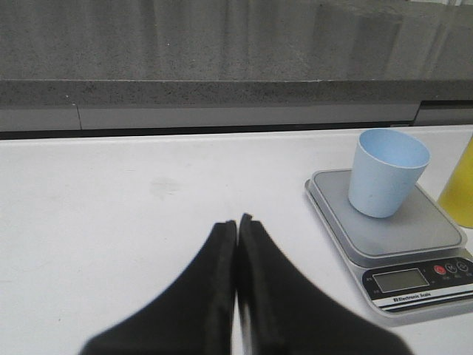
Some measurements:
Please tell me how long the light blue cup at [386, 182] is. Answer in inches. about 3.9 in
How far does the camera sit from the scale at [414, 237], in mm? about 398 mm
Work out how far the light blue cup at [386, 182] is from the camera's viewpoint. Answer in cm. about 37.7 cm
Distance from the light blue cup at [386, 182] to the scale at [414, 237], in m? about 0.075 m
